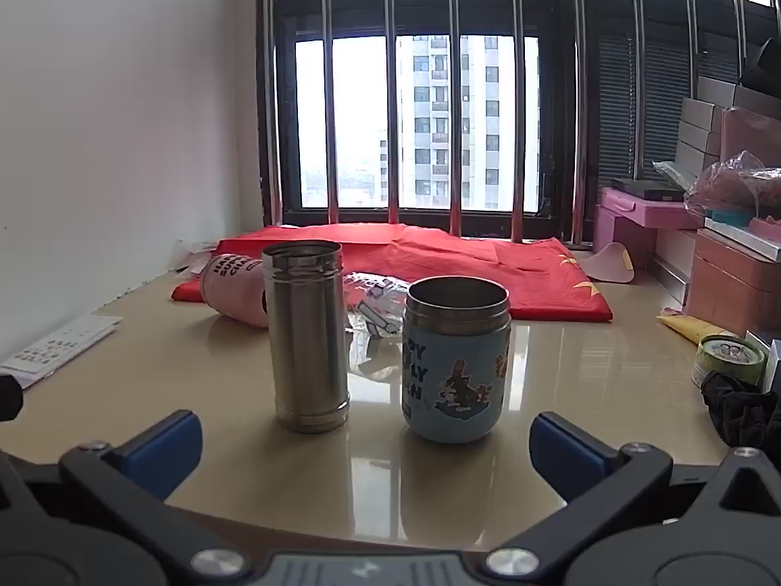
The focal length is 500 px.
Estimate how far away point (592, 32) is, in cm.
91.1
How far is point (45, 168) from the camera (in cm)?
57.9
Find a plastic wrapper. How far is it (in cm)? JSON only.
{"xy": [738, 182], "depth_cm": 52.1}
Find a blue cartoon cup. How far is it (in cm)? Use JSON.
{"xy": [457, 322], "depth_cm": 34.3}
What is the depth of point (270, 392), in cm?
47.7
